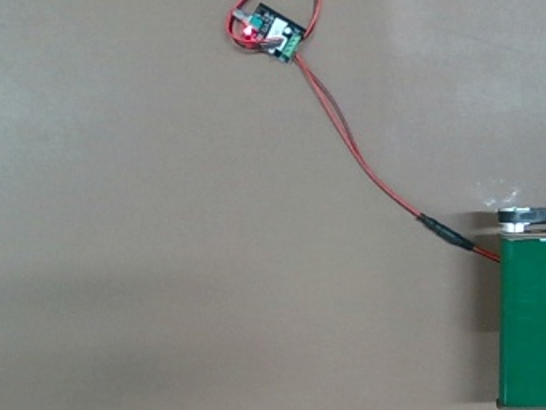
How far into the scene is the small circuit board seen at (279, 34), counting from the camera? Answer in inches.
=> 22.0 in.
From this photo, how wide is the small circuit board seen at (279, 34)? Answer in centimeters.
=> 3.6 cm.
